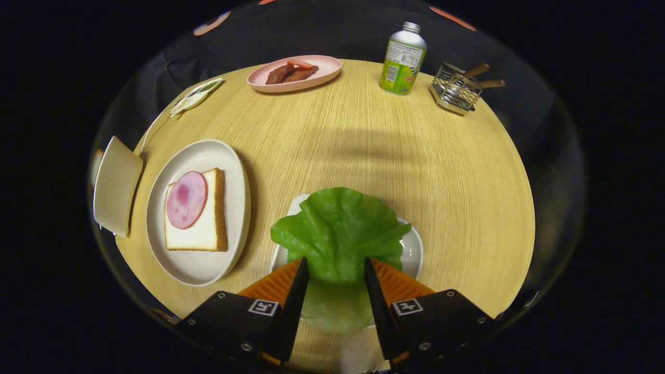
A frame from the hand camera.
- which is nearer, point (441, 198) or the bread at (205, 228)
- Should be the bread at (205, 228).
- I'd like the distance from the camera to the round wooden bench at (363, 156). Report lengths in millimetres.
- I'd estimate 200 mm.
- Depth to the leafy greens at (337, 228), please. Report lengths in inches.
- The camera is 5.6 in from the leafy greens at (337, 228).
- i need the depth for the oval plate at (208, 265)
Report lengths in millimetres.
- The depth is 144 mm.
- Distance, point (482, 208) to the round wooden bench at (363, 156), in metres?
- It comes to 0.189 m.
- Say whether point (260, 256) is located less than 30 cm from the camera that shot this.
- Yes.
